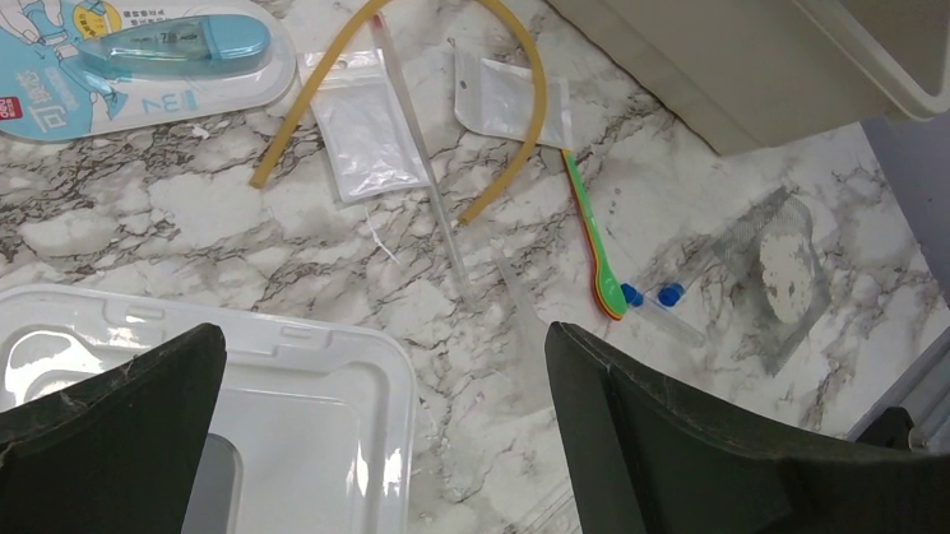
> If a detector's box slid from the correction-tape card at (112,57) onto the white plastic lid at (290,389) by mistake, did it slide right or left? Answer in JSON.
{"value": "right"}
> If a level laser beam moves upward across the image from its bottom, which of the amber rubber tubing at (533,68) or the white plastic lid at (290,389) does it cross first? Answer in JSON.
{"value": "the white plastic lid"}
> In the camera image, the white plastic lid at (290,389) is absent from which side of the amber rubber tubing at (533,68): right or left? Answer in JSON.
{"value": "right"}
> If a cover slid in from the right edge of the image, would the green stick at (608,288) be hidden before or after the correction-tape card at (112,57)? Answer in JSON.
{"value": "before"}
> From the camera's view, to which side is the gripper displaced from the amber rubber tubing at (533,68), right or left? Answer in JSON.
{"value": "left"}
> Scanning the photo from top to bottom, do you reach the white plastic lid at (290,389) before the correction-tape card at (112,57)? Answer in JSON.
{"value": "no"}
